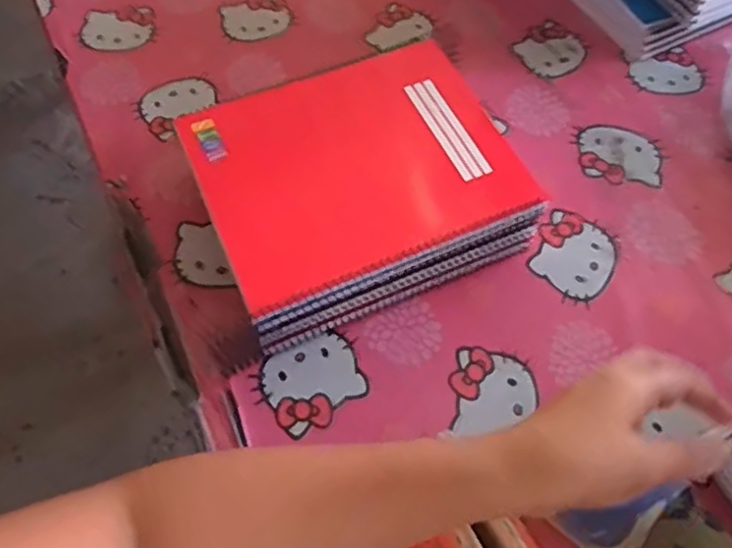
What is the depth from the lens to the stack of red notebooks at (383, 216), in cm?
59.2
